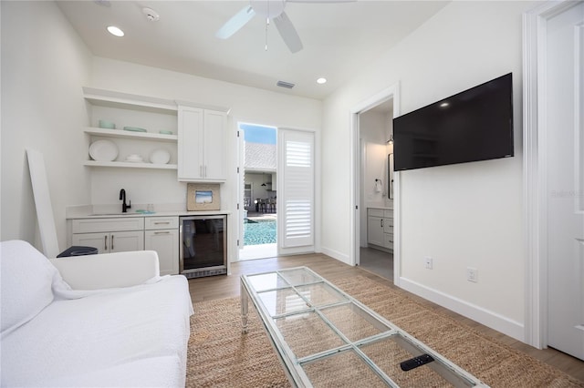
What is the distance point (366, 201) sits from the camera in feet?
16.1

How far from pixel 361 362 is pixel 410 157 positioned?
6.84ft

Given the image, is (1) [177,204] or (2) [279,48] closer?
(2) [279,48]

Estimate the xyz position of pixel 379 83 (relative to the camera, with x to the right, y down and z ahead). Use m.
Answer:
(1.15, -1.46, 3.02)

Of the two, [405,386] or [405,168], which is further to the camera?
[405,168]

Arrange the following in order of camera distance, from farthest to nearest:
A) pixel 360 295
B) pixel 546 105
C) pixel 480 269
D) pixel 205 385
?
pixel 360 295
pixel 480 269
pixel 546 105
pixel 205 385

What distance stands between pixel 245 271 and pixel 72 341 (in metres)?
2.35

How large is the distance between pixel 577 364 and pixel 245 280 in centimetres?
218

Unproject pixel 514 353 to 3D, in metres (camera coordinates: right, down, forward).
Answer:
(1.46, 1.05, 1.51)

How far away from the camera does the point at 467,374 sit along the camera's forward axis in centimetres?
81

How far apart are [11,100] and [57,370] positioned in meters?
1.86

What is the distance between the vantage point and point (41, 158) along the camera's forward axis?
1.90 m

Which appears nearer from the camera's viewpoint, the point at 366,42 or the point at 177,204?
the point at 366,42

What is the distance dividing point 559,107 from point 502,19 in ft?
2.79

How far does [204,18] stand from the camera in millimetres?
2336

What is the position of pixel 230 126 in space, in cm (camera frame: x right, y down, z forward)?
(-99, -110, 370)

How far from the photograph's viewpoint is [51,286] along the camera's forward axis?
130 centimetres

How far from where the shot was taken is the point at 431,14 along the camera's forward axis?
2285mm

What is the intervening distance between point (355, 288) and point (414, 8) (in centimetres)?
293

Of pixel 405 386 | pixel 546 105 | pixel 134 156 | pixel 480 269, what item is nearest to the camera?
pixel 405 386

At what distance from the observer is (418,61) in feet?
8.14

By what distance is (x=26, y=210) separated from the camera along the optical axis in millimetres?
1768

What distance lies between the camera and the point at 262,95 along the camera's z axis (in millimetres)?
3936
